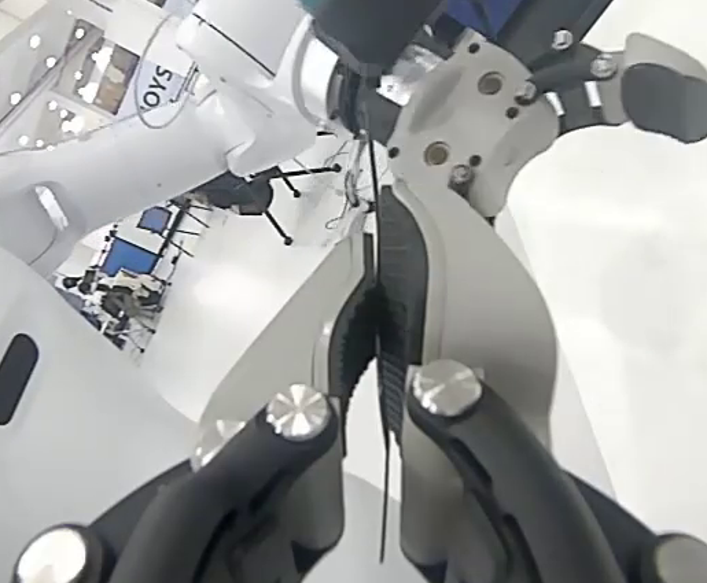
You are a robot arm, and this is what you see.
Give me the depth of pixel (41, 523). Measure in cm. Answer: 40.7 cm
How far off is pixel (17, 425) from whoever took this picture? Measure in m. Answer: 0.417 m
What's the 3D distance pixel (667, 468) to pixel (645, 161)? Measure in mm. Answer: 272 mm
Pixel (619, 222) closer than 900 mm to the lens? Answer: Yes
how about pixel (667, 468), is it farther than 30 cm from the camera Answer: Yes
